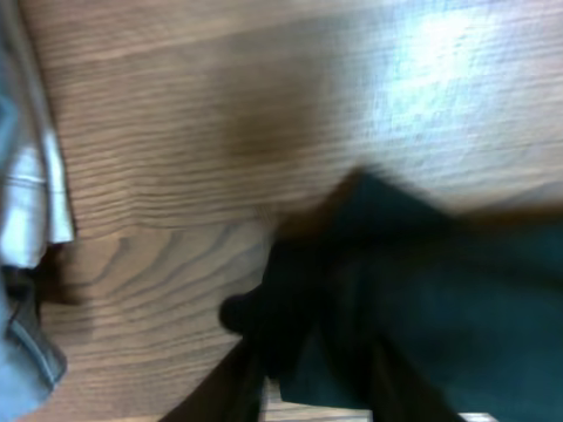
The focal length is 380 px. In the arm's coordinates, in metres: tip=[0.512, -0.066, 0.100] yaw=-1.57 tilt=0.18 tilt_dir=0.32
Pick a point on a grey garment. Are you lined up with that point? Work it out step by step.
Grey garment: at (4, 365)
Where the gripper would land: (329, 217)
Error right in the picture ≈ -0.138 m
Error up in the picture ≈ -0.053 m
Picture right, in the arm's axes = (cos(yaw), sin(yaw)) = (cos(-1.57), sin(-1.57)) = (0.001, -1.000)
Picture up, in the arm's axes = (-sin(yaw), cos(yaw)) = (1.000, 0.001)
Move = error right × picture right + error up × picture up = -0.138 × (0.001, -1.000) + (-0.053) × (1.000, 0.001) = (-0.053, 0.138) m
New position = tip + move = (0.512, -0.066) + (-0.053, 0.138) = (0.459, 0.072) m
Length of the move = √((-0.053)² + 0.138²) = 0.148 m
Lined up (within 0.02 m)? 0.148 ≥ 0.02, so no
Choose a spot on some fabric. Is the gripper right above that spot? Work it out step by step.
Fabric: at (533, 315)
Where the gripper would land: (329, 217)
Error right in the picture ≈ 0.101 m
Error up in the picture ≈ -0.040 m
Picture right, in the arm's axes = (cos(yaw), sin(yaw)) = (cos(-1.57), sin(-1.57)) = (0.001, -1.000)
Picture up, in the arm's axes = (-sin(yaw), cos(yaw)) = (1.000, 0.001)
Move = error right × picture right + error up × picture up = 0.101 × (0.001, -1.000) + (-0.040) × (1.000, 0.001) = (-0.040, -0.101) m
New position = tip + move = (0.512, -0.066) + (-0.040, -0.101) = (0.472, -0.167) m
Length of the move = √((-0.040)² + (-0.101)²) = 0.109 m
Lined up (within 0.02 m)? 0.109 ≥ 0.02, so no
